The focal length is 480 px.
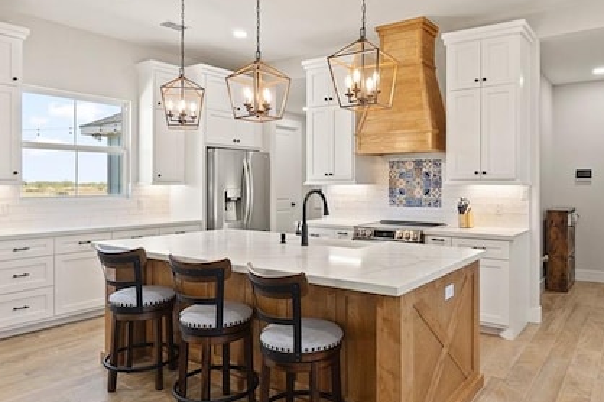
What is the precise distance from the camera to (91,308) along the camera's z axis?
4.79 meters

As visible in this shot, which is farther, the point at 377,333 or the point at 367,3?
the point at 367,3

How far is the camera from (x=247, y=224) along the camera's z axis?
6.12 meters

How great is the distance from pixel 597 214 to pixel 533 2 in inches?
143

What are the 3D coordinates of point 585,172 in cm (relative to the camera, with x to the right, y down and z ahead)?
(400, -39, 683)

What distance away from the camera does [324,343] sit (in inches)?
88.3

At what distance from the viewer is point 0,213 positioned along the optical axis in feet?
15.0

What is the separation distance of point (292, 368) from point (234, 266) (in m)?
0.66

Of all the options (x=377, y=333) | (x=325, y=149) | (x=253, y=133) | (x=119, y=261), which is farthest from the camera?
(x=253, y=133)

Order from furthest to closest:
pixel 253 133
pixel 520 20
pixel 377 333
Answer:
pixel 253 133 → pixel 520 20 → pixel 377 333

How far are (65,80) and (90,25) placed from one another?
2.06 ft

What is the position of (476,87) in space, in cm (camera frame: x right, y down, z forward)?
(165, -107, 461)

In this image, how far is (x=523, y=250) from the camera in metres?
4.58

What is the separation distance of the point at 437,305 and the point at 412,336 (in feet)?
1.23

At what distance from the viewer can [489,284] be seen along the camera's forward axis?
4.29m

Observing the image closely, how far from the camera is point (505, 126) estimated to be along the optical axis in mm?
4474

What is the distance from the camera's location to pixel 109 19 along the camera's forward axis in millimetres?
4925

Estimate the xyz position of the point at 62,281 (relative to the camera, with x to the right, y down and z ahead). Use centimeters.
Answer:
(-226, 76, 455)

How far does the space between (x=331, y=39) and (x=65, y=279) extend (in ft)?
12.5

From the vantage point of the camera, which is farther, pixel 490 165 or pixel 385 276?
pixel 490 165

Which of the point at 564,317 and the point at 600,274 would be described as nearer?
the point at 564,317

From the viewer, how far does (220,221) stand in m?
5.86

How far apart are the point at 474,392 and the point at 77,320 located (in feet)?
12.2
